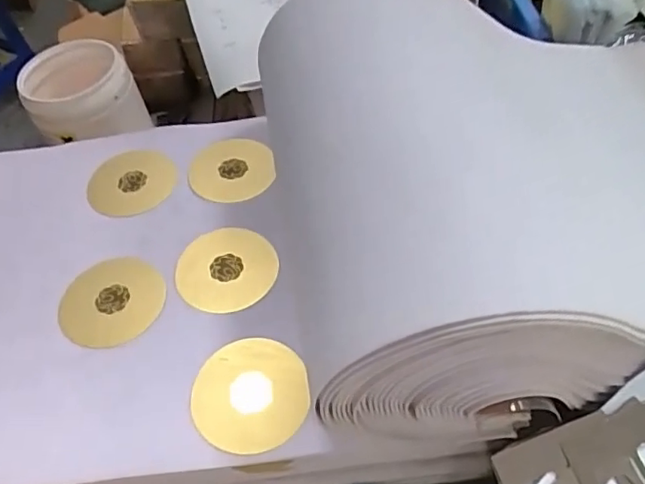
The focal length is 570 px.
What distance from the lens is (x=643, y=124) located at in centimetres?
42.8

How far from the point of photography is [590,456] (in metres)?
0.275

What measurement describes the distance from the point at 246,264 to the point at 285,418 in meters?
0.099

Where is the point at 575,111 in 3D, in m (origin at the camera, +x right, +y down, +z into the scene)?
(0.189, -0.097, 0.429)

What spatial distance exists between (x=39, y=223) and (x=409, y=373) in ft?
0.894

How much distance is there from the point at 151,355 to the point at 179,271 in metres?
0.053

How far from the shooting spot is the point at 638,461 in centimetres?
27.7

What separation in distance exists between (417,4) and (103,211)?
0.778 feet

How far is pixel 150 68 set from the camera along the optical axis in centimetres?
59.8

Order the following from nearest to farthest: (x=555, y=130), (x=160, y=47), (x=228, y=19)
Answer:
(x=555, y=130) → (x=228, y=19) → (x=160, y=47)

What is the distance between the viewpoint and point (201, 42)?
54.3 centimetres

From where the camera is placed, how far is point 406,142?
45.0cm

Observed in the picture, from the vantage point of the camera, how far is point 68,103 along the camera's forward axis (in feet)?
1.589

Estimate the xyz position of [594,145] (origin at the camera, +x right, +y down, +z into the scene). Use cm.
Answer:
(20.9, -7.4, 44.2)

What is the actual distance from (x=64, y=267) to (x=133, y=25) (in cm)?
31.1

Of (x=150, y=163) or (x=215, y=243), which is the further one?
(x=150, y=163)

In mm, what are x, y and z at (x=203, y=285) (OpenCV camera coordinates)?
(-70, 25, 338)

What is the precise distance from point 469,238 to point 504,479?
0.866 feet

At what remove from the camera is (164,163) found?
39.8 cm

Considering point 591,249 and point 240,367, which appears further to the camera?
point 591,249

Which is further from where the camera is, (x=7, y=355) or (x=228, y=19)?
(x=228, y=19)

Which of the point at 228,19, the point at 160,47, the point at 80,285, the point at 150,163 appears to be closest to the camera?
the point at 80,285

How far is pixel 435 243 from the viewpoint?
50.5 cm
